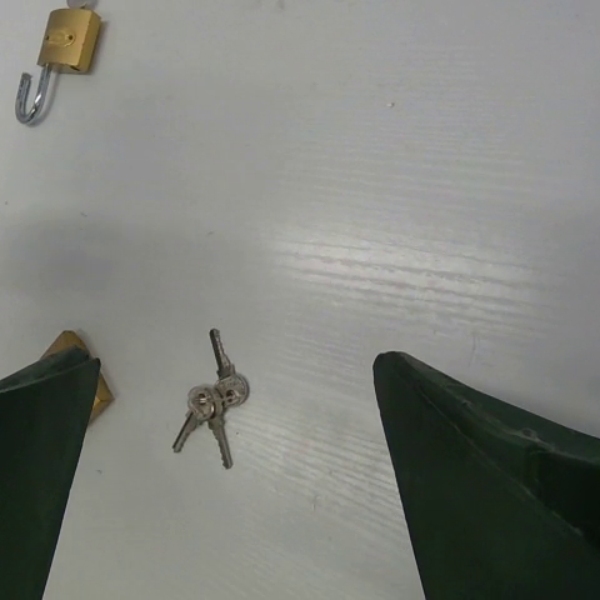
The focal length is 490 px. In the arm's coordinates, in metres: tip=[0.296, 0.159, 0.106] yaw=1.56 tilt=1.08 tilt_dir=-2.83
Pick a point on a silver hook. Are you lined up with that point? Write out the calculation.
Silver hook: at (24, 115)
Going straight down, the gripper lands at: (344, 356)
Offset right in the picture ≈ -0.251 m
Offset up in the picture ≈ 0.185 m
Picture right, in the arm's axes = (cos(yaw), sin(yaw)) = (cos(1.56), sin(1.56)) = (0.011, 1.000)
Picture up, in the arm's axes = (-sin(yaw), cos(yaw)) = (-1.000, 0.011)
Move = offset right × picture right + offset up × picture up = -0.251 × (0.011, 1.000) + 0.185 × (-1.000, 0.011) = (-0.188, -0.249) m
New position = tip + move = (0.296, 0.159) + (-0.188, -0.249) = (0.108, -0.090) m
Distance to move = √((-0.188)² + (-0.249)²) = 0.312 m
Lined up (within 0.02 m)? 0.312 ≥ 0.02, so no
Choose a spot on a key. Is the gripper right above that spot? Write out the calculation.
Key: at (201, 396)
Going straight down, the gripper lands at: (344, 356)
Offset right in the picture ≈ -0.080 m
Offset up in the picture ≈ -0.023 m
Picture right, in the arm's axes = (cos(yaw), sin(yaw)) = (cos(1.56), sin(1.56)) = (0.011, 1.000)
Picture up, in the arm's axes = (-sin(yaw), cos(yaw)) = (-1.000, 0.011)
Move = offset right × picture right + offset up × picture up = -0.080 × (0.011, 1.000) + (-0.023) × (-1.000, 0.011) = (0.022, -0.080) m
New position = tip + move = (0.296, 0.159) + (0.022, -0.080) = (0.318, 0.079) m
Distance to move = √(0.022² + (-0.080)²) = 0.083 m
Lined up (within 0.02 m)? 0.083 ≥ 0.02, so no
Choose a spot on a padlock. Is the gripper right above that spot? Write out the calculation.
Padlock: at (74, 28)
Going straight down, the gripper lands at: (344, 356)
Offset right in the picture ≈ -0.181 m
Offset up in the picture ≈ 0.226 m
Picture right, in the arm's axes = (cos(yaw), sin(yaw)) = (cos(1.56), sin(1.56)) = (0.011, 1.000)
Picture up, in the arm's axes = (-sin(yaw), cos(yaw)) = (-1.000, 0.011)
Move = offset right × picture right + offset up × picture up = -0.181 × (0.011, 1.000) + 0.226 × (-1.000, 0.011) = (-0.228, -0.179) m
New position = tip + move = (0.296, 0.159) + (-0.228, -0.179) = (0.068, -0.020) m
Distance to move = √((-0.228)² + (-0.179)²) = 0.290 m
Lined up (within 0.02 m)? 0.290 ≥ 0.02, so no
